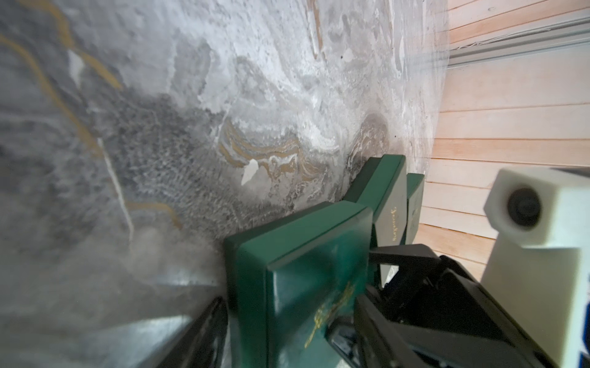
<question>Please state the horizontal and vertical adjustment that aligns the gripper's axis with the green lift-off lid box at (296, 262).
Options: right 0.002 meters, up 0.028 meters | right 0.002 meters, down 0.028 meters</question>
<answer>right 0.002 meters, up 0.028 meters</answer>
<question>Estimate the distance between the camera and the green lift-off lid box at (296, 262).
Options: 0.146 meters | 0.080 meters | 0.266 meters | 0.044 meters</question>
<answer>0.080 meters</answer>
